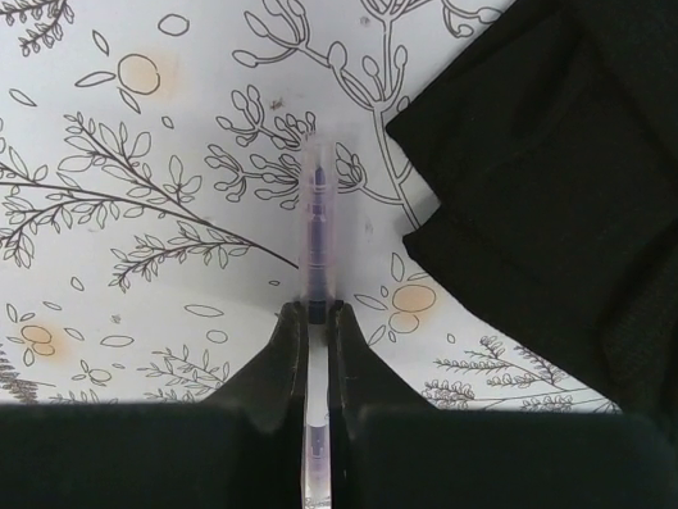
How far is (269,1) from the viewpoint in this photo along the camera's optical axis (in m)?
0.101

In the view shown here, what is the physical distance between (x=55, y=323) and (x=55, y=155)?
0.058 metres

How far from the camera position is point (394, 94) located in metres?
0.113

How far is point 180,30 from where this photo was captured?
10.3cm

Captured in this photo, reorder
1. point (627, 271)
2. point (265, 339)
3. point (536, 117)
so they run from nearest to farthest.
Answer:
point (536, 117) < point (627, 271) < point (265, 339)

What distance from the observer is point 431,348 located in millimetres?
162

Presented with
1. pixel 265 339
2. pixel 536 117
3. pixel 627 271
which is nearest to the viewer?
pixel 536 117

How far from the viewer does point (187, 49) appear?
105 millimetres

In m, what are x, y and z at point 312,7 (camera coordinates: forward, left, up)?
(0.101, 0.005, 0.050)

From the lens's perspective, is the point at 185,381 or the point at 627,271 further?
the point at 185,381

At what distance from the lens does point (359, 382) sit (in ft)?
0.283

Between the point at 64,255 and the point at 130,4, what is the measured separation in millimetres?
71

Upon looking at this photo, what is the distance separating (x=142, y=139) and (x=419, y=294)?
0.282ft

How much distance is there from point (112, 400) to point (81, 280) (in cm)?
5.4

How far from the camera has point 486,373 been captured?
0.171 meters

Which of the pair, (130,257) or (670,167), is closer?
(670,167)

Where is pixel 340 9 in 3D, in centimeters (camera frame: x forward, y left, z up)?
(10.2, 0.0, 5.0)

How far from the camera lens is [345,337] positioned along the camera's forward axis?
0.112m

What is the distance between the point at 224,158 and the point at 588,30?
0.081 metres

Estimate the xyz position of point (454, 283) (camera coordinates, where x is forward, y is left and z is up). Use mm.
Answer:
(138, -31, -8)

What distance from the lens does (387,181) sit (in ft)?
0.413

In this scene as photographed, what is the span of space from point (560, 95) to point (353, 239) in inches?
2.37
